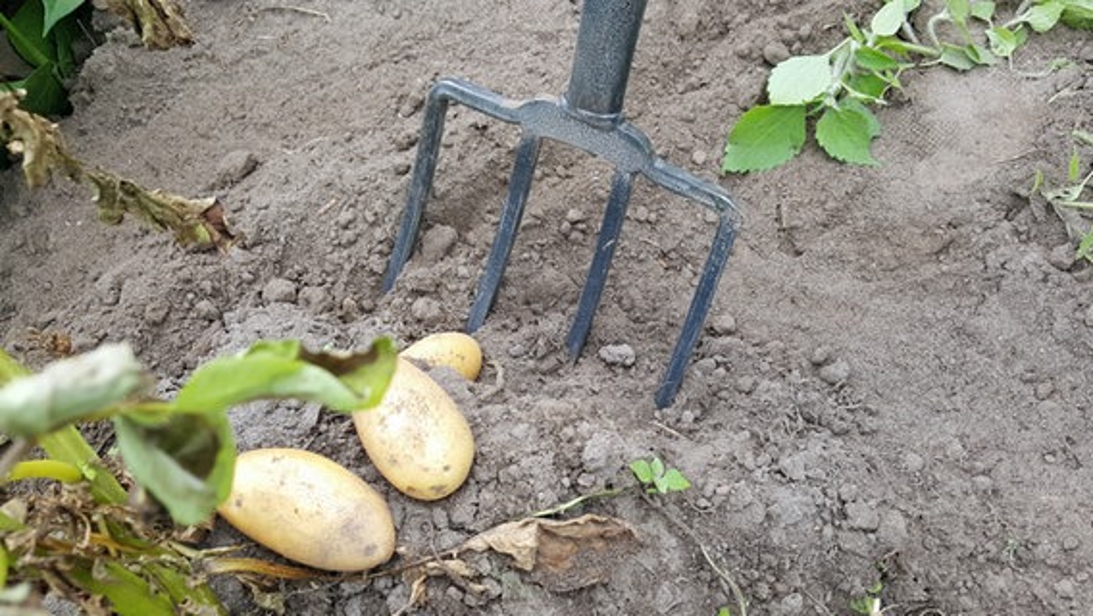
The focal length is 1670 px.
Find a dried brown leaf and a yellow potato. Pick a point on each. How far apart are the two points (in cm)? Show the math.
Dried brown leaf: at (560, 547), depth: about 92.7 cm
Yellow potato: at (308, 511), depth: about 88.6 cm
Gap in the image plane: about 13.6 cm
Depth gap = 92.7 - 88.6 = 4.1 cm
Distance = sqrt(gap in the image plane^2 + depth gap^2) = sqrt(13.6^2 + 4.1^2) = 14.2 cm
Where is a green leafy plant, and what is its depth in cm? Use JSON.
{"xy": [645, 484], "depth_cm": 95.9}
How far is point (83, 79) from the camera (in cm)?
126.5
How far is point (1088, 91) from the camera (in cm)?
121.7
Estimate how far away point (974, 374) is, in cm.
107.6
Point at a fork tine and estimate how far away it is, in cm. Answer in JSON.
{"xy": [418, 185], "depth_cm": 110.9}
